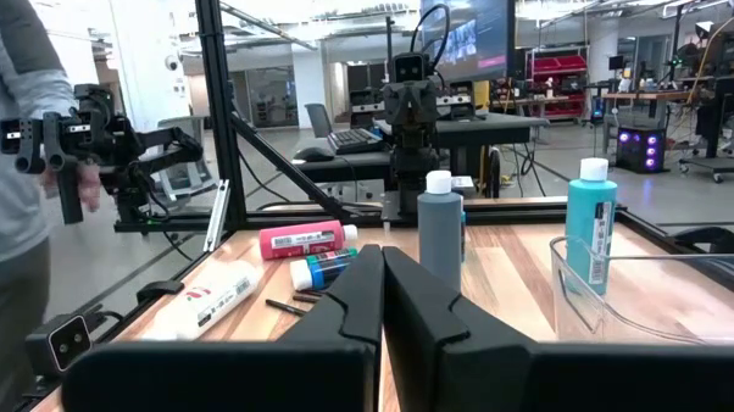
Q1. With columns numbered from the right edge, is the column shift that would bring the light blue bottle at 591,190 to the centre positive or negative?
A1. Positive.

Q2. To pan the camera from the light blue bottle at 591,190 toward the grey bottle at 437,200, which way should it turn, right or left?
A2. Left.

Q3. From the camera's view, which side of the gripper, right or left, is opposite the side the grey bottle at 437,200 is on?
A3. Left.

